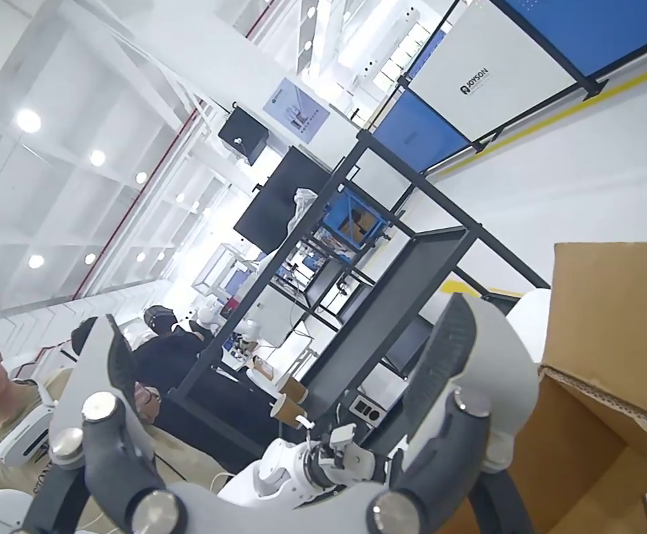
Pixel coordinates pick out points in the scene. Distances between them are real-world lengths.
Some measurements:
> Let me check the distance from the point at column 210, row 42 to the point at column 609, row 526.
4.15 metres
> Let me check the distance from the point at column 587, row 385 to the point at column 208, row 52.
4.03 metres
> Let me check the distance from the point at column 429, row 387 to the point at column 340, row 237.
3.44 metres
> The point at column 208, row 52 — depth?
3.27 metres
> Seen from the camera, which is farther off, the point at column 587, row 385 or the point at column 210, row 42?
the point at column 210, row 42
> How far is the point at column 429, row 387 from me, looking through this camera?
0.09 metres
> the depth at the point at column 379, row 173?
3.94 metres
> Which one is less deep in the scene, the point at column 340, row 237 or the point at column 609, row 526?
the point at column 609, row 526
